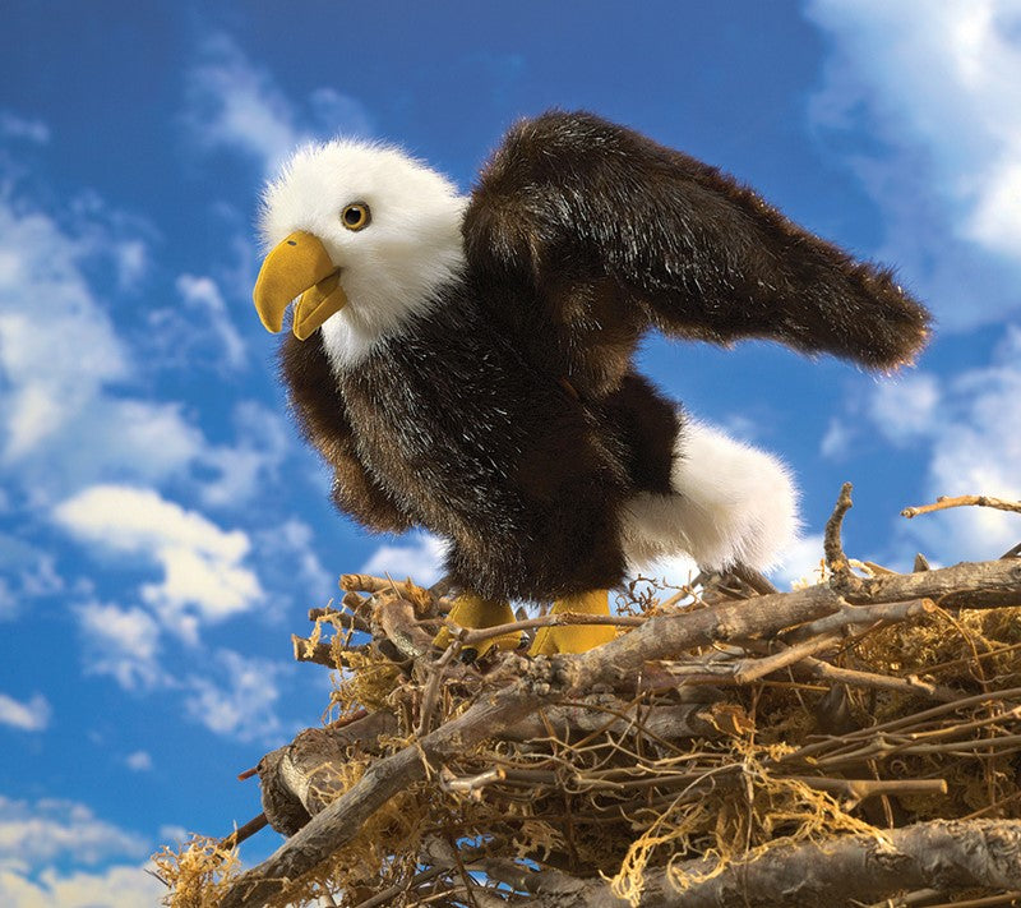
Taking depth into account, pixel (664, 165) and the eagle plush toy at (545, 351) are 137 mm apart.
The camera sees pixel (664, 165) at a depth of 1141 mm.
Relative to the camera, the eagle plush toy at (545, 351) sits at a depth of 1173 mm.
By my estimate, pixel (651, 276) is 1115 mm from the camera.
The z-distance from the camera to pixel (701, 715) is 1049 mm.
In the real scene, pixel (701, 715) and pixel (606, 285) are separated by 269 mm, point to point.
Pixel (606, 285) sits 1136 mm from the camera.
